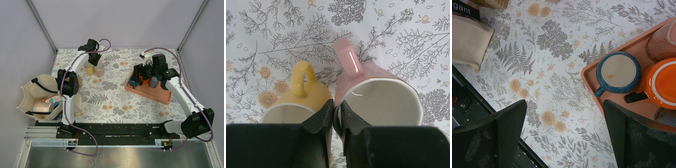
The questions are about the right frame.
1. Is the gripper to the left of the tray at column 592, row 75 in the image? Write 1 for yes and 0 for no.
1
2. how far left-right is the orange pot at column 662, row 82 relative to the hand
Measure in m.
0.155 m right, more or less.
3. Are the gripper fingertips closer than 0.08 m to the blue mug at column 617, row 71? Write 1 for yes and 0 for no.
0
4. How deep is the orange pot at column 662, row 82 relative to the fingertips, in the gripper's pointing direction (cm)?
About 6.0 cm along the axis.
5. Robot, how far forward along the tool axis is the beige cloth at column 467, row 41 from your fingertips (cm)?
The beige cloth at column 467, row 41 is 29.6 cm ahead.
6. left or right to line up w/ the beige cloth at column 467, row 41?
I'd say left.
